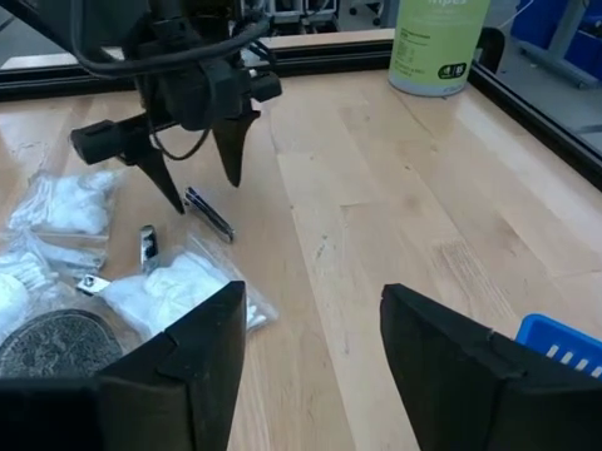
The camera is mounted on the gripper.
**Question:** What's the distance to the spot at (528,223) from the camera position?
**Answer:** 370 millimeters.

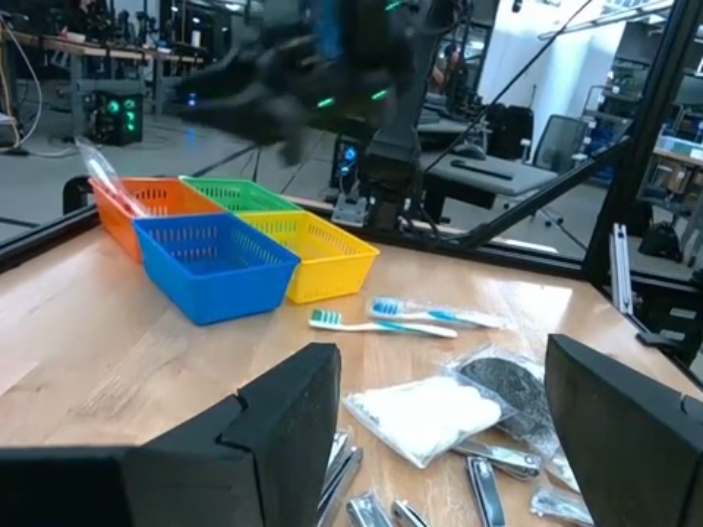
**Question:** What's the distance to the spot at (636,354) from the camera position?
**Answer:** 537 millimeters.

